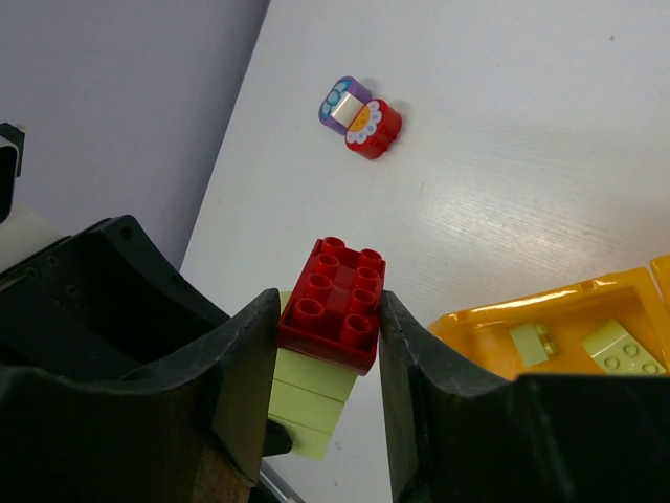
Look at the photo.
### How much greater is the camera distance to the surface at <344, 214> than to the surface at <321, 428>, in m? Number only.
0.333

### Give the depth of the red lego located at <337, 299> relative to the camera. (in m) Number only.
0.143

### Tell me the distance between the camera and the surface at <213, 36>. (in m) Number only.
0.646

### Which is farther away in this picture, the surface at <500, 353> or the surface at <410, 134>?
surface at <410, 134>

### the surface at <317, 284> further from lens than the surface at <191, 450>
Answer yes or no.
Yes

